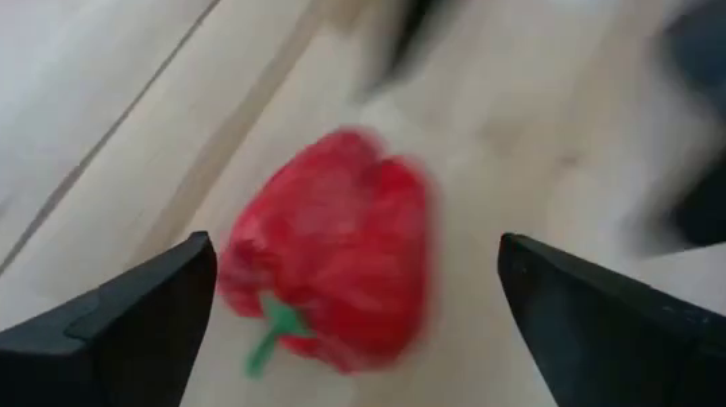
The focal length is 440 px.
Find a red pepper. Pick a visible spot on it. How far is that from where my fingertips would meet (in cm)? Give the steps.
Where the fingertips would meet: pixel (361, 252), depth ≈ 11.0 cm
Red pepper: pixel (324, 258), depth ≈ 11.4 cm
Ahead = object depth − fingertip depth = 11.4 − 11.0 = 0.4 cm
Right of the fingertips ≈ -0.9 cm
Down from the fingertips ≈ 0.2 cm
Total distance = √(ahead² + right² + down²) = √(0.4² + (-0.9)² + 0.2²) = 1.0 cm
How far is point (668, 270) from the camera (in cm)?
21.0
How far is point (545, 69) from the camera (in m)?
0.227
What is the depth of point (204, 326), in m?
0.098
